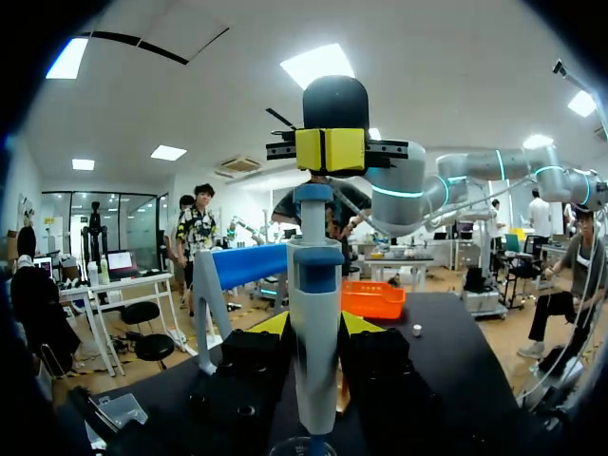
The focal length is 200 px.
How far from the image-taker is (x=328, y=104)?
168 mm

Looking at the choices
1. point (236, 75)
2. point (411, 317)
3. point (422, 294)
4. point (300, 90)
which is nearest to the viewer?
point (411, 317)

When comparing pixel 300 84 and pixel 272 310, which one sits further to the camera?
pixel 272 310

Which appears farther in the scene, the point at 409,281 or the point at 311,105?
the point at 409,281

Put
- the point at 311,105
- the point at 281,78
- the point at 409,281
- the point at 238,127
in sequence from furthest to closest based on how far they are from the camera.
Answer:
the point at 409,281 > the point at 238,127 > the point at 281,78 > the point at 311,105

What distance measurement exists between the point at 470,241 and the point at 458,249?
623mm

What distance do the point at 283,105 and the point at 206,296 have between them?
8.346 ft

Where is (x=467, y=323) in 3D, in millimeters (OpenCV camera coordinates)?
(480, 266, 449)

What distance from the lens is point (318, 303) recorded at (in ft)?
0.29

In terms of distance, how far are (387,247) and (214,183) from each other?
460.4cm

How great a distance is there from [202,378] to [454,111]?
3.39m

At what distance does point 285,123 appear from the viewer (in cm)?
246.6

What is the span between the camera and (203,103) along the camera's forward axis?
5.711ft

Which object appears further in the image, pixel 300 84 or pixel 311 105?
pixel 300 84

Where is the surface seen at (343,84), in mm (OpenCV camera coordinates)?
(30, -157, 160)

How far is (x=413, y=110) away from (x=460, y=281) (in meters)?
3.08

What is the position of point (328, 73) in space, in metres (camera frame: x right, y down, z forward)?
(0.142, -1.590, 1.470)

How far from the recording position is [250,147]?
10.766 ft

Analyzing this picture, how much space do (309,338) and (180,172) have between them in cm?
521.6

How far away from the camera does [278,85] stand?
1.70m

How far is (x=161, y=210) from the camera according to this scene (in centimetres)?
441.0

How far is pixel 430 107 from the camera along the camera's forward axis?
194.6cm

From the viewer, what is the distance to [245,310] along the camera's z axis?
2612mm
